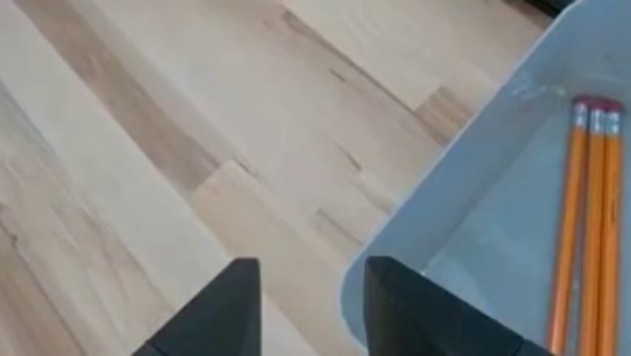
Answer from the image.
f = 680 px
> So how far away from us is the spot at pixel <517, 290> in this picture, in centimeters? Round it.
34
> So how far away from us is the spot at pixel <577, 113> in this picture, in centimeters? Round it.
36
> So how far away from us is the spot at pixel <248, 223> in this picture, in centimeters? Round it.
38
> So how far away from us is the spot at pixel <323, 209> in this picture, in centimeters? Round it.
38
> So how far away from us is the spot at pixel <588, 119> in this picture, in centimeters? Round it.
36
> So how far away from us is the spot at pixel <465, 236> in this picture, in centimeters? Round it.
35
